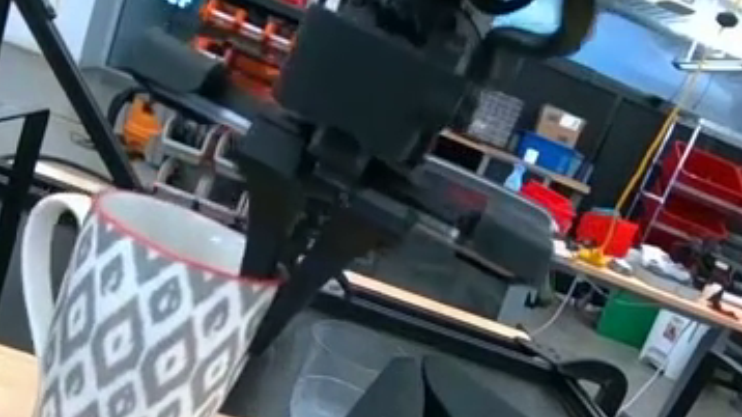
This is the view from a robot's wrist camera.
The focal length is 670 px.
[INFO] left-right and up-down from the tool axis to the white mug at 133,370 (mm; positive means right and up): -91, -67
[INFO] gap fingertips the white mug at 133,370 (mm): 167
